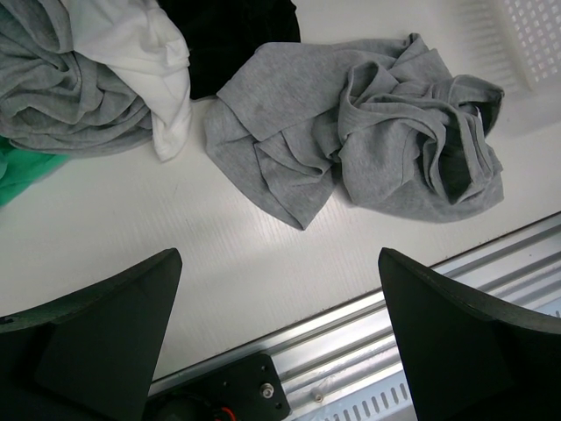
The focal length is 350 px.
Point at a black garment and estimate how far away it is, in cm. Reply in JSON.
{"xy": [223, 31], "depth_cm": 33.2}
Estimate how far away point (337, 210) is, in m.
0.368
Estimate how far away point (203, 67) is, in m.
0.334
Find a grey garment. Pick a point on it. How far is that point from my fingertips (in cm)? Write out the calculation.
Where the fingertips would meet: pixel (278, 255), depth ≈ 14.9 cm
Grey garment: pixel (372, 113), depth ≈ 29.3 cm
Ahead = object depth - fingertip depth = 29.3 - 14.9 = 14.4 cm
Right of the fingertips ≈ 7.9 cm
Down from the fingertips ≈ -10.4 cm
Distance = √(ahead² + right² + down²) = √(14.4² + 7.9² + (-10.4)²) = 19.4 cm
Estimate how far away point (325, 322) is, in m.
0.361
